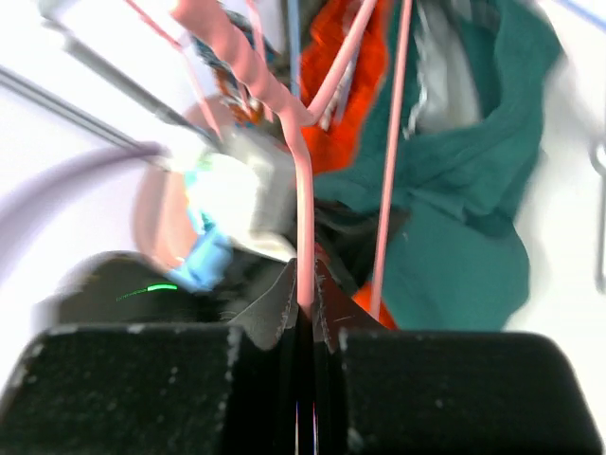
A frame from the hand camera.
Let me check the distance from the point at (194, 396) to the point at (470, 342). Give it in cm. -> Roughly 3.1 cm in a straight line.
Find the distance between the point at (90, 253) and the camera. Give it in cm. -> About 86.3 cm.
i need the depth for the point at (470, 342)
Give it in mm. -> I'd say 42 mm.
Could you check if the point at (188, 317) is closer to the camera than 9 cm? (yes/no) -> No.
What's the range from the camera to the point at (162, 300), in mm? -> Approximately 193 mm.
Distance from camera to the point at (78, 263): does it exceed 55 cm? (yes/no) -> Yes.
